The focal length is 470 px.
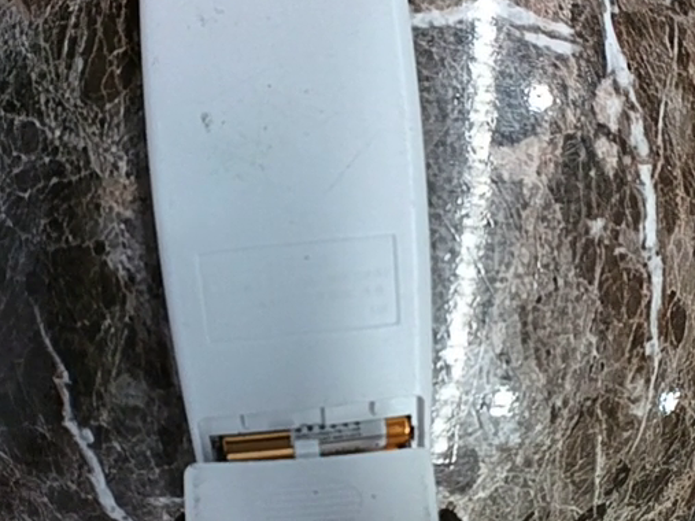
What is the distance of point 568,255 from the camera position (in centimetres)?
11.6

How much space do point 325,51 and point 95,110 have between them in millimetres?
55

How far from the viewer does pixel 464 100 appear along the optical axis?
0.347 feet

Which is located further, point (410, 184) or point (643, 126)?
point (643, 126)

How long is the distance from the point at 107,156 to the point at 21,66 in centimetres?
3.5

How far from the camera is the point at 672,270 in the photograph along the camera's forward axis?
12.3 centimetres

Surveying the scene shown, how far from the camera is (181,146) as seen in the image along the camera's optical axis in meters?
0.081

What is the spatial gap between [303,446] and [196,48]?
0.278ft

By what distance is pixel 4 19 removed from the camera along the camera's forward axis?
3.37 inches

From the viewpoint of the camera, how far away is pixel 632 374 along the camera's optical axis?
0.126 metres

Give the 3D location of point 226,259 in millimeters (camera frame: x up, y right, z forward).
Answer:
(0, -22, 86)

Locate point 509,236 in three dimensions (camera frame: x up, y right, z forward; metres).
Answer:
(0.006, 0.040, 0.112)

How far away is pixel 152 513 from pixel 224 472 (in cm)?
5.3

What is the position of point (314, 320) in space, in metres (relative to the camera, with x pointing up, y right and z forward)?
(-0.012, -0.006, 0.091)

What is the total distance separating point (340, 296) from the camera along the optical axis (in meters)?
0.090

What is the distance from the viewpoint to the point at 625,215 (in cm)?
11.7

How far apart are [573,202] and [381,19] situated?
6.8 centimetres

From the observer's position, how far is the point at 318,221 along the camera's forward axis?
0.286ft

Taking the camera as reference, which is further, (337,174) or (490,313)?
(490,313)

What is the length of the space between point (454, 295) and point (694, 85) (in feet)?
0.349

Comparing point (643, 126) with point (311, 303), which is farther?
point (643, 126)
